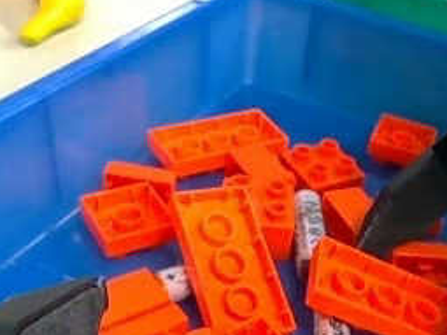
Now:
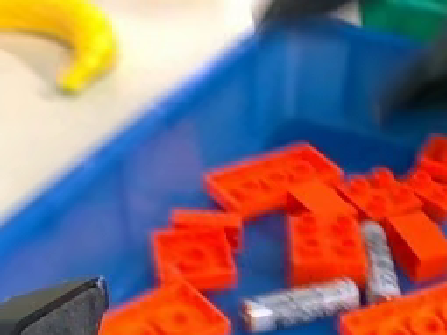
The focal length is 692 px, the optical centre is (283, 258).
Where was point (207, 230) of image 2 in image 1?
[145, 189]
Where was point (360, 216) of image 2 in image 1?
[298, 183]
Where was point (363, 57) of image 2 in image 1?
[324, 27]
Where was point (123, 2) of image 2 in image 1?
out of view
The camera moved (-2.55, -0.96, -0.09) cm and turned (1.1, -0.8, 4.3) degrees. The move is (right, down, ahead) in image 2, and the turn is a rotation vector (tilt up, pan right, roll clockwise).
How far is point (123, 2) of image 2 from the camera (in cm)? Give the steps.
Match in image 1: out of view, so can't triangulate
Depth ≈ 54.7 cm
